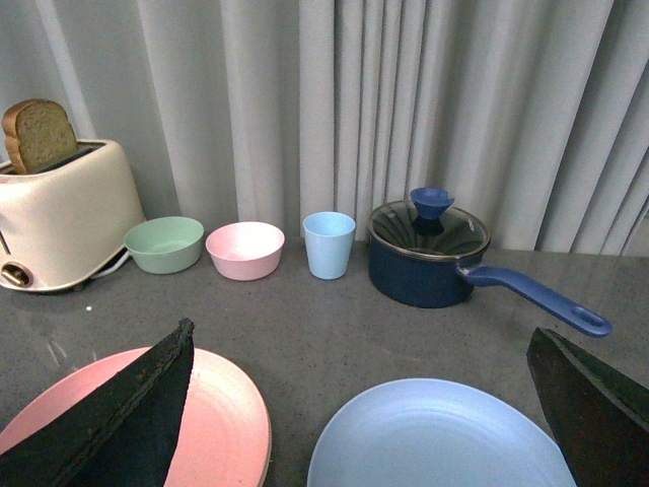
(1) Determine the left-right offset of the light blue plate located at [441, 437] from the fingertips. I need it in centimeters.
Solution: 10.0 centimetres right
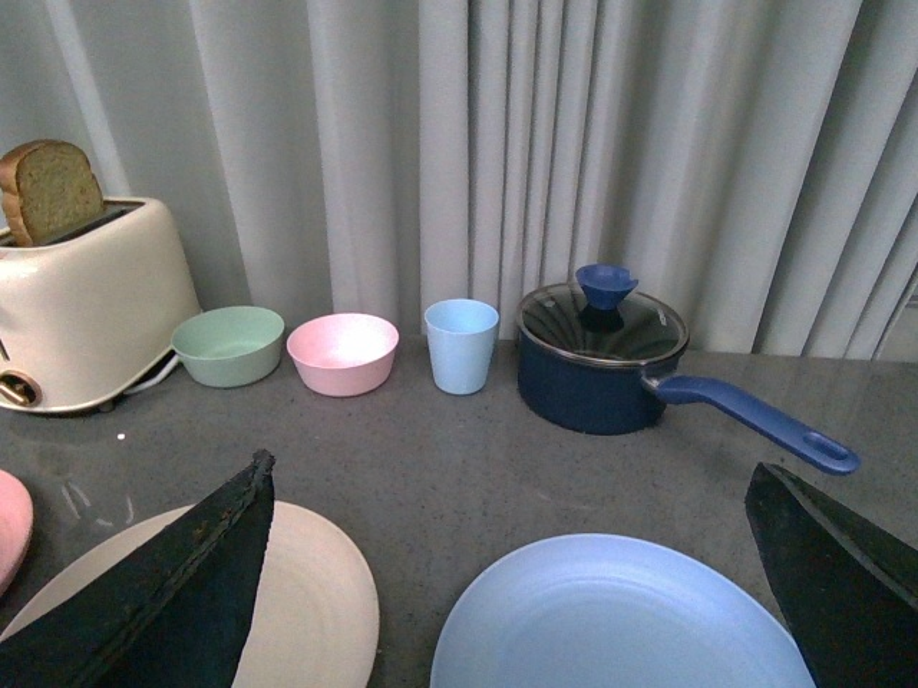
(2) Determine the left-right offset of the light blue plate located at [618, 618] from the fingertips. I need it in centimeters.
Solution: 9.7 centimetres right
